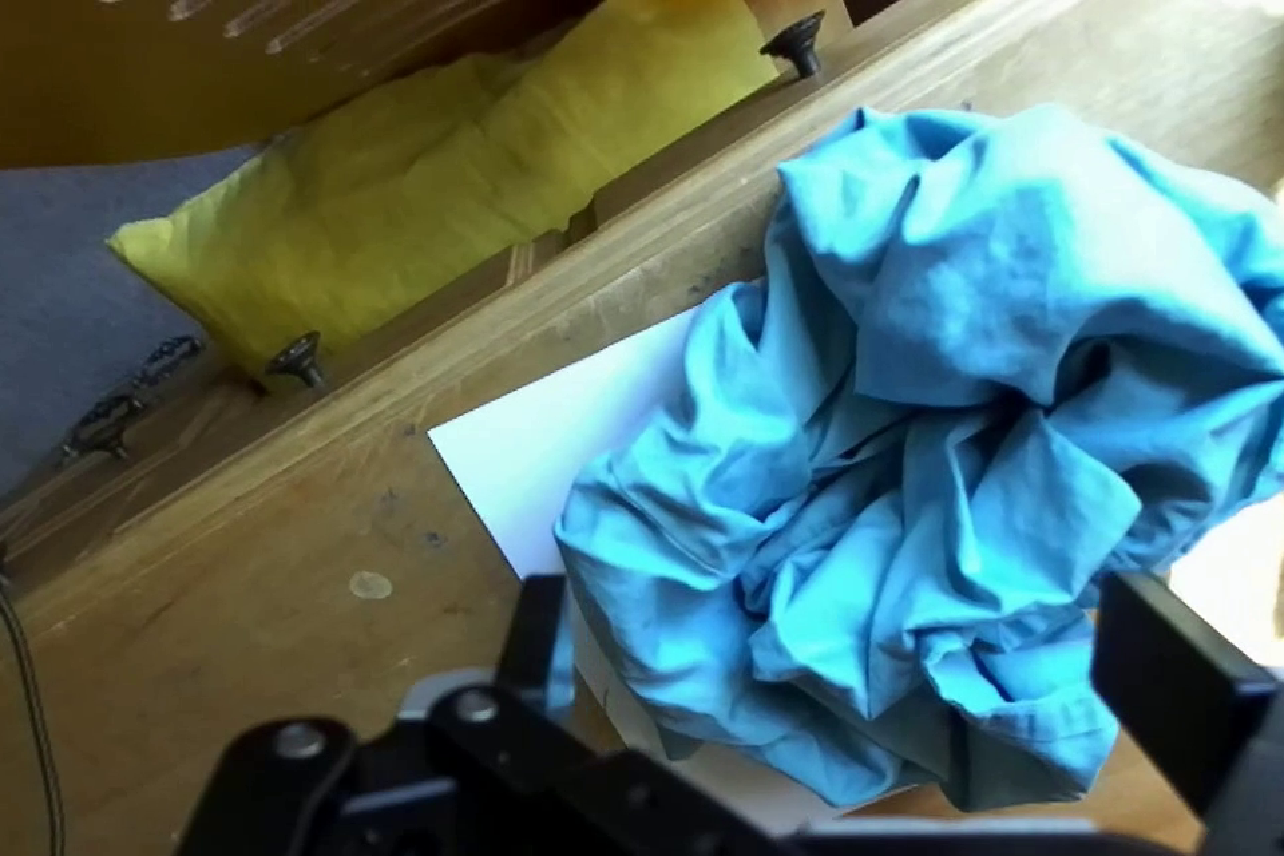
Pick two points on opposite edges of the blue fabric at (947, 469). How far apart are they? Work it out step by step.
Actual span: about 25.3 cm
Edge pixels: (759, 758), (1152, 155)
Span in pixels = sqrt((1152 - 759)^2 + (758 - 155)^2) = 720 px
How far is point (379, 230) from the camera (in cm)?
62.8
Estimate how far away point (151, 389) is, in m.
0.946
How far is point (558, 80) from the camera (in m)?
0.601
